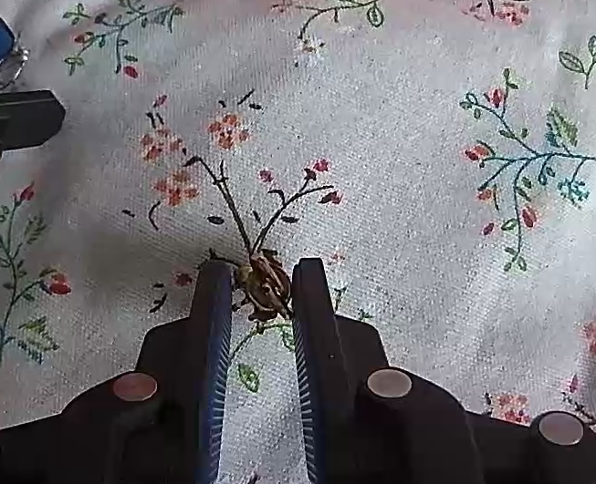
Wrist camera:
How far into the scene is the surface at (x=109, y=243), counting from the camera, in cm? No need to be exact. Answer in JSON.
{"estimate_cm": 14}
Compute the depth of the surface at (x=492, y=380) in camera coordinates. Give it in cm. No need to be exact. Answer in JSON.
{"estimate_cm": 13}
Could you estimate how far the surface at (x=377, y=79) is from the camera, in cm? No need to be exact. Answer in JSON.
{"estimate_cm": 15}
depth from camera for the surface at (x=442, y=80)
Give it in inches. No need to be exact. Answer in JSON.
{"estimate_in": 6}
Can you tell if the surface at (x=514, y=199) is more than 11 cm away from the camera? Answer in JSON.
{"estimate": true}
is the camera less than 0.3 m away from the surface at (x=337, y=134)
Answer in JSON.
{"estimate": true}
